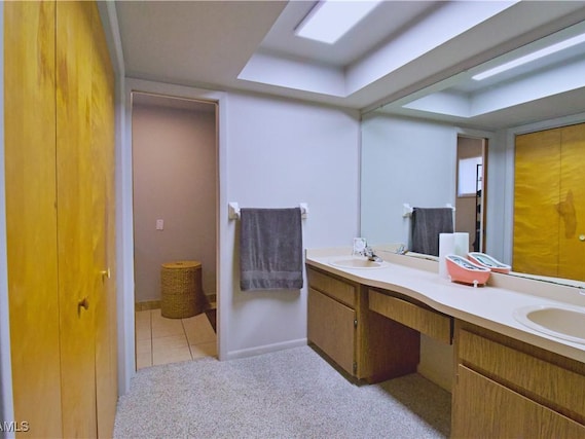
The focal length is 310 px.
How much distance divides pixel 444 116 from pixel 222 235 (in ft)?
6.61

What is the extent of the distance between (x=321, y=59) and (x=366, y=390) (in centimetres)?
250

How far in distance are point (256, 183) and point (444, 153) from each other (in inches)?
61.9

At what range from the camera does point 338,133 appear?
2841 mm

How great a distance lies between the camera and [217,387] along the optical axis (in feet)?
6.95

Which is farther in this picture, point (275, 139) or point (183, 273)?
point (183, 273)

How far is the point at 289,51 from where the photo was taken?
7.70 ft

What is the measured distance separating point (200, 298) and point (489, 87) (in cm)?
337

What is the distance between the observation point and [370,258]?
2642mm

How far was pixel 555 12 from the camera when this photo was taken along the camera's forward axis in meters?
1.47

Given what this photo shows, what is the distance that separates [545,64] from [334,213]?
1.71 meters

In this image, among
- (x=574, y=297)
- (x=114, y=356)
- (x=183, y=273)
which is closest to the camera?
(x=574, y=297)

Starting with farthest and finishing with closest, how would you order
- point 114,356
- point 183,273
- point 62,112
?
point 183,273 > point 114,356 > point 62,112

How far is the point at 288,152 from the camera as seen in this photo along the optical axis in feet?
8.64

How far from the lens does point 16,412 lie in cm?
46

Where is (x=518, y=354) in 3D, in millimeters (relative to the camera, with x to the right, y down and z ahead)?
(869, 518, 1190)

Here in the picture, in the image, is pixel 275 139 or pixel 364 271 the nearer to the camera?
pixel 364 271

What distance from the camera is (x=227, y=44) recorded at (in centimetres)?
174

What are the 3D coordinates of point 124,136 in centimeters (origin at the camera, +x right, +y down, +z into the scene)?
(-115, -57, 207)

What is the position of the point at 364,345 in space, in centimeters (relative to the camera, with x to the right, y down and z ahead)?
(50, 88, 212)

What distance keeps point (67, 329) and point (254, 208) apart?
1768 mm

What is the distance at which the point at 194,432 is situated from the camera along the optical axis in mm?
1694

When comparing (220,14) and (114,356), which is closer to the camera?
(220,14)
